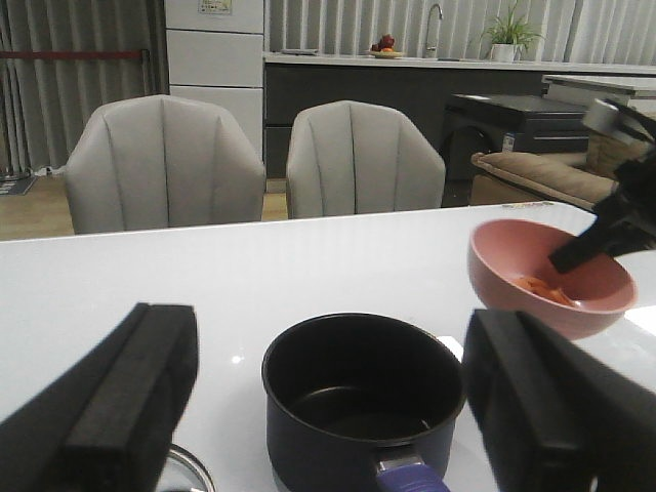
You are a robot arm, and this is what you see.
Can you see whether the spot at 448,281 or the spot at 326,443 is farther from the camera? The spot at 448,281.
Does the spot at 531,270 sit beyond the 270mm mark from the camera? Yep.
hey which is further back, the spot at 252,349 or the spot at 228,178 The spot at 228,178.
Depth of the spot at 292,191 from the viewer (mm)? ~1296mm.
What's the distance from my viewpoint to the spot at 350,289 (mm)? ~730mm.
